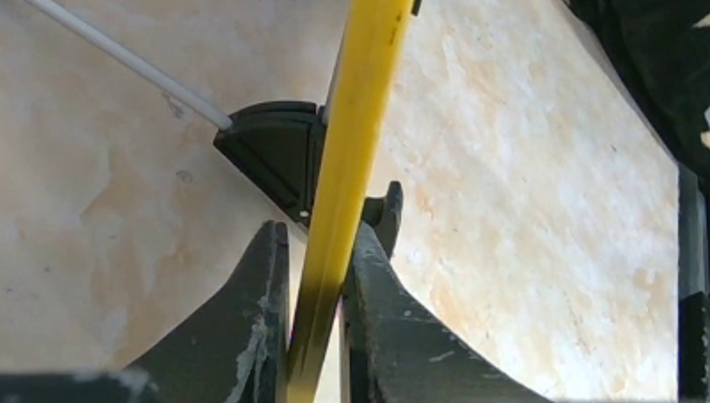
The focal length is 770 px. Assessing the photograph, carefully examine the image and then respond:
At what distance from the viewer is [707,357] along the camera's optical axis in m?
0.501

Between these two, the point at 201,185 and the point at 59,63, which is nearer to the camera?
the point at 59,63

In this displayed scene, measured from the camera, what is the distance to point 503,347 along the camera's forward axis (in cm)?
34.2

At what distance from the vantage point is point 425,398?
7.6 centimetres

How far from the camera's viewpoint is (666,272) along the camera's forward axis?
528 millimetres

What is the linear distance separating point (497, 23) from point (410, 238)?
0.225 meters

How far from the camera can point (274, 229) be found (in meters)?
0.148

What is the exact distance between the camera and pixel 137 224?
0.223 meters

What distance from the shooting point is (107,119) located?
0.752 feet

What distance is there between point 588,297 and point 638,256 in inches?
3.79

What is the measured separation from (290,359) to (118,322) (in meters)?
0.095

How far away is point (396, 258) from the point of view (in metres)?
0.310

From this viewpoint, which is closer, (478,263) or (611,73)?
(478,263)

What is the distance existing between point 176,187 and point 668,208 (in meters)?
0.450

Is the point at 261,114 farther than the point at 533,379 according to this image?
No

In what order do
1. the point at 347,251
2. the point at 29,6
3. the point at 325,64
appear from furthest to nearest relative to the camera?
the point at 325,64 > the point at 29,6 > the point at 347,251

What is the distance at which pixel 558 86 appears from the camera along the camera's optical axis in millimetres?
526

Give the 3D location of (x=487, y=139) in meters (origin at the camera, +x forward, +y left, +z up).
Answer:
(0.412, -0.070, 0.034)

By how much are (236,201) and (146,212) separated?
0.121 feet

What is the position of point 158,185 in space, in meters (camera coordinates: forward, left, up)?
(0.235, 0.061, 0.005)

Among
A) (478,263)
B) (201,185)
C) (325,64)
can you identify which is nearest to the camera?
(201,185)

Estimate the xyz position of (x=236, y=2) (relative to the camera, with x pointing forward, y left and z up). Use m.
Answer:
(0.299, 0.047, 0.079)

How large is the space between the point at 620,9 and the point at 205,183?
1.552 ft
